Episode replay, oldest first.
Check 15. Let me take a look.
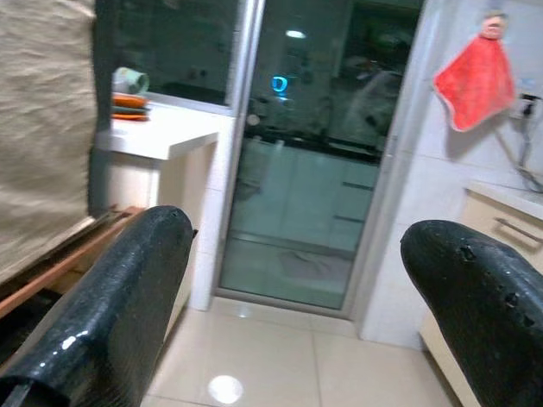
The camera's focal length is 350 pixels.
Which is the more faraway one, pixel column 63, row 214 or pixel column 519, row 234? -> The more distant is pixel column 519, row 234.
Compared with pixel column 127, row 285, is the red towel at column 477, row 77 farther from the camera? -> Yes
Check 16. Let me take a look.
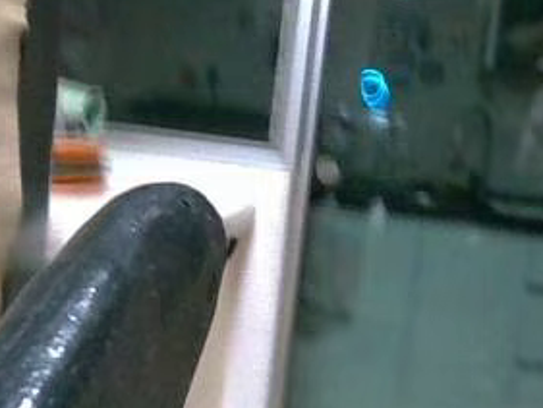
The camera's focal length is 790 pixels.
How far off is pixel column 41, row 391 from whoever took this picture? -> Roughly 0.068 m from the viewpoint.
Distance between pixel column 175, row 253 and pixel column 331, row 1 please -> The distance is about 1.271 m.
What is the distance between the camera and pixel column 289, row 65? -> It's about 1.274 m away.
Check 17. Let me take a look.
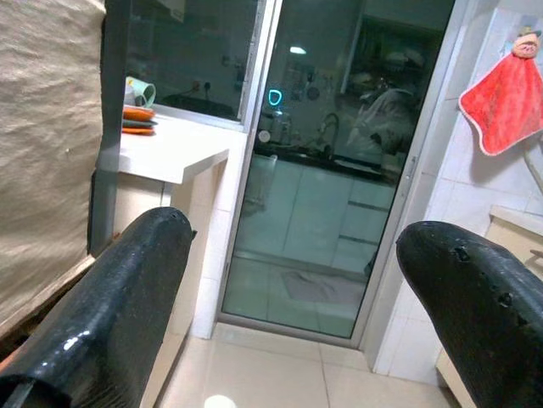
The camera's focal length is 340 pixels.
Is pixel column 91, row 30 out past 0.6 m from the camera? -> No
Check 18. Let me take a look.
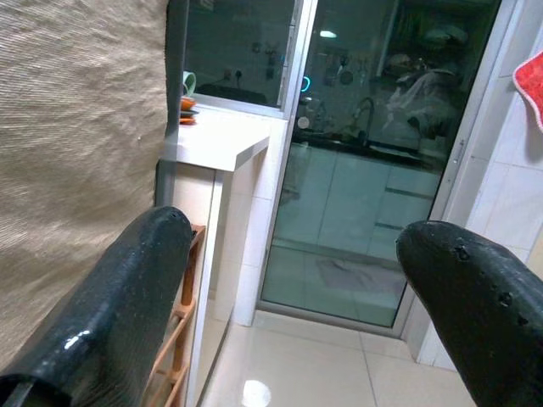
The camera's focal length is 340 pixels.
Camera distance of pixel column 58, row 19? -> That's 0.246 m.
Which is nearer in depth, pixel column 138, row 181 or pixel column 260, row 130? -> Pixel column 138, row 181 is the nearer one.
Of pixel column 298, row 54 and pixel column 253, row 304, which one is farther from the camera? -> It's pixel column 253, row 304.
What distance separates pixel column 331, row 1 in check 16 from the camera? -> The camera is 1.306 m from pixel column 331, row 1 in check 16.
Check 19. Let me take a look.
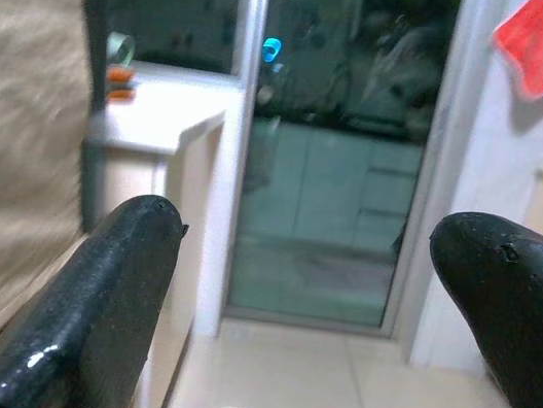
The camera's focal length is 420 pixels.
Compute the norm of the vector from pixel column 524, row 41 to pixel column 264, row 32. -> I'd say 0.644 m.
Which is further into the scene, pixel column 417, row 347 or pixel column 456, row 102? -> Pixel column 417, row 347 lies farther out.
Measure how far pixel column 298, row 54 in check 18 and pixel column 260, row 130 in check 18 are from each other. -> 0.254 m
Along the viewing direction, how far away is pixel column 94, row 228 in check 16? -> 0.091 m or so.
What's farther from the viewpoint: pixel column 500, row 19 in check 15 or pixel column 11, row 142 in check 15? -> Pixel column 500, row 19 in check 15 lies farther out.
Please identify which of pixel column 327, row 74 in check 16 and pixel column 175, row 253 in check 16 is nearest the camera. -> Looks like pixel column 175, row 253 in check 16.
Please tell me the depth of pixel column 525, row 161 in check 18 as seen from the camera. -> Roughly 0.938 m from the viewpoint.
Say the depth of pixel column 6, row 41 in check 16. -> 0.608 m, roughly.
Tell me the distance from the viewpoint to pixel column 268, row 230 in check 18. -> Its depth is about 1.139 m.
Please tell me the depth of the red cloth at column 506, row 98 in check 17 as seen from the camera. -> Somewhere near 0.904 m.
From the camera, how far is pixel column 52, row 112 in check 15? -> Estimated at 0.472 m.
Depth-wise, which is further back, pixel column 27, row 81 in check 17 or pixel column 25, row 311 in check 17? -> The more distant is pixel column 25, row 311 in check 17.
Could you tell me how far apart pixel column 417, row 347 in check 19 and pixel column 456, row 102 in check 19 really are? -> 0.713 m or so.
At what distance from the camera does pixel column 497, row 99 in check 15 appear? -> Depth: 0.949 m.
